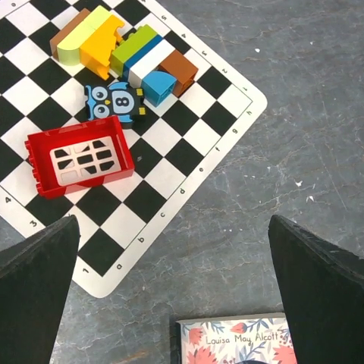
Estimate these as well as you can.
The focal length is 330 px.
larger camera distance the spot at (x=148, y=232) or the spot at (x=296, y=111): spot at (x=296, y=111)
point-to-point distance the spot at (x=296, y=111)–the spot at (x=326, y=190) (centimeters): 11.7
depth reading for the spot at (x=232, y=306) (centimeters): 37.1
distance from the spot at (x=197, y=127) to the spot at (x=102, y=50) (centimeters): 14.5
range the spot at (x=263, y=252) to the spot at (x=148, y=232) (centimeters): 14.1
